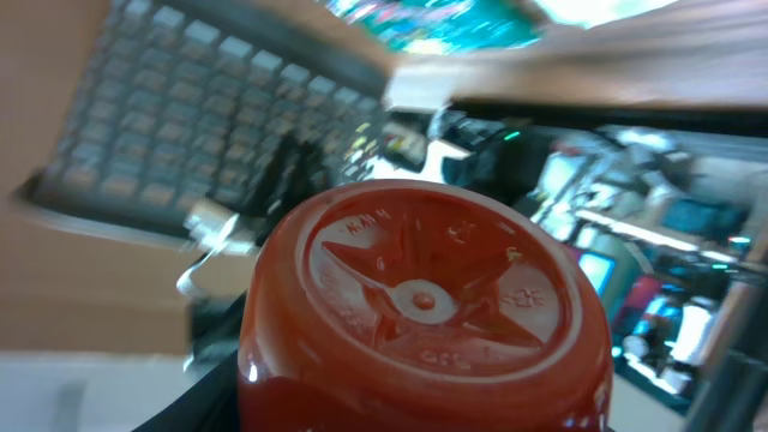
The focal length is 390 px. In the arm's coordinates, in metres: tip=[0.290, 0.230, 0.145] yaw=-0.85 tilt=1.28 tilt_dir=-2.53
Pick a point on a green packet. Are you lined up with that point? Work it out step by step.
Green packet: at (420, 25)
Where the gripper would land, going straight down: above the picture
Offset right in the picture: about -0.025 m
Offset up in the picture: about -0.196 m
Picture right, in the arm's axes = (cos(yaw), sin(yaw)) = (cos(-0.85), sin(-0.85)) = (0.660, -0.751)
Picture up, in the arm's axes = (-sin(yaw), cos(yaw)) = (0.751, 0.660)
Move = offset right * picture right + offset up * picture up = -0.025 * (0.660, -0.751) + (-0.196) * (0.751, 0.660) = (-0.164, -0.111) m
Target = tip + move = (0.290, 0.230) + (-0.164, -0.111) = (0.126, 0.119) m
Length of the move = sqrt((-0.164)^2 + (-0.111)^2) = 0.198 m
Lined up (within 0.02 m)? 0.198 >= 0.02, so no
